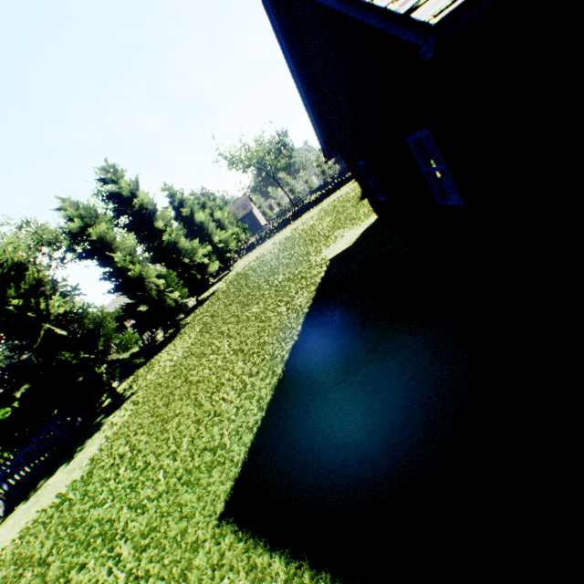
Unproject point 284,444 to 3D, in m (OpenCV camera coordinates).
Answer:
(-0.11, 2.25, 4.30)

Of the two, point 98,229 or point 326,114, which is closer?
point 326,114

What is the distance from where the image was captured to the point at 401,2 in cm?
310

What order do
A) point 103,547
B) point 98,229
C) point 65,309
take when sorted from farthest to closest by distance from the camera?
point 98,229
point 65,309
point 103,547

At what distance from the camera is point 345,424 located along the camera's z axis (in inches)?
155

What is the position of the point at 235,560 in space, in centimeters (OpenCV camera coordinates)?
(-62, 299, 325)

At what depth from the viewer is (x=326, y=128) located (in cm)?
1142

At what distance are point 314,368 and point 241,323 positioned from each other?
6558mm

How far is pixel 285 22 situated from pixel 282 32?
0.96 ft

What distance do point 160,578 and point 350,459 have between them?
286 centimetres

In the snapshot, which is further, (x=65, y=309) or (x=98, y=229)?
(x=98, y=229)

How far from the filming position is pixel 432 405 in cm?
339

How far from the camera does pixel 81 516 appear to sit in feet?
20.5

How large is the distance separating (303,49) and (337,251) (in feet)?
22.1

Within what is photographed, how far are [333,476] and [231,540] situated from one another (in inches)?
58.7

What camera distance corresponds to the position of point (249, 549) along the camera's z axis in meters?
3.25

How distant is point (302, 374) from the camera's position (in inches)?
223

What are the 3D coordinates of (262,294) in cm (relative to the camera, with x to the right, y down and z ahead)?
(-138, 11, 1359)

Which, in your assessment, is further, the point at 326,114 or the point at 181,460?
the point at 326,114

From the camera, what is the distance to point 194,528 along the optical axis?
13.4 ft

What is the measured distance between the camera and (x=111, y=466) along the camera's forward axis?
24.7 ft

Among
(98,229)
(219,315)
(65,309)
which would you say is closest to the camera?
(65,309)

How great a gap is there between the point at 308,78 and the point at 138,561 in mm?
12329
